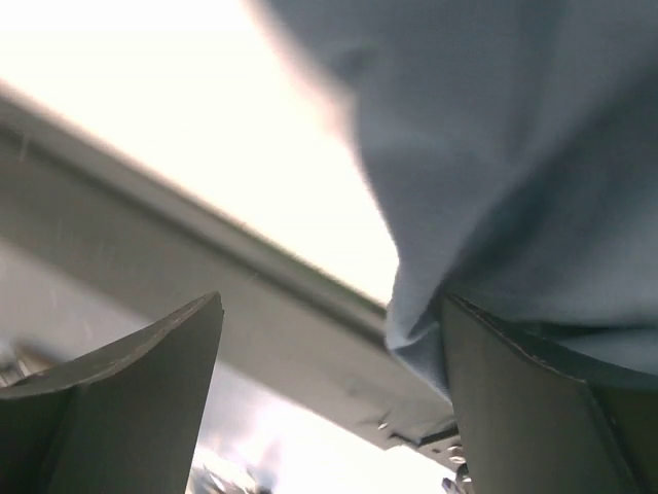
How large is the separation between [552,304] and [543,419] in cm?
8.6

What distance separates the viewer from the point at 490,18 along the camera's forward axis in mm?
102

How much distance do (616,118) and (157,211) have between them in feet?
0.657

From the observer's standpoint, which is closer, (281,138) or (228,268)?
(281,138)

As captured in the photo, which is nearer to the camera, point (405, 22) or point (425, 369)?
point (405, 22)

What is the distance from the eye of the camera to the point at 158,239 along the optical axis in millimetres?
230

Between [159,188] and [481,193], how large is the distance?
15.1cm

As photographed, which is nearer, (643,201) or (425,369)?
(643,201)

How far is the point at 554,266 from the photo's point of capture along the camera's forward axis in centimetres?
14.2

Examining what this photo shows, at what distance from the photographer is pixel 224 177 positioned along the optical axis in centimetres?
17.9

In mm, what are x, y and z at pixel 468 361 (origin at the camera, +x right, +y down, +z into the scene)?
(39, 31, 112)

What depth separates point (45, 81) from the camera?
176 millimetres

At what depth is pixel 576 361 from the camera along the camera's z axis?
8.0 cm

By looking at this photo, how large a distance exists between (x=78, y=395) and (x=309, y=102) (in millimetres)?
111

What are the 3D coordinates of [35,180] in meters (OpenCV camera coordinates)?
(-0.171, -0.042, 0.231)

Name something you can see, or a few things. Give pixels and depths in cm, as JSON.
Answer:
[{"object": "shirt", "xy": [514, 154], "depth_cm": 12.3}]

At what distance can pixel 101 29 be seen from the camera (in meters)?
0.147

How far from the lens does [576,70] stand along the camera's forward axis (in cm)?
10.2
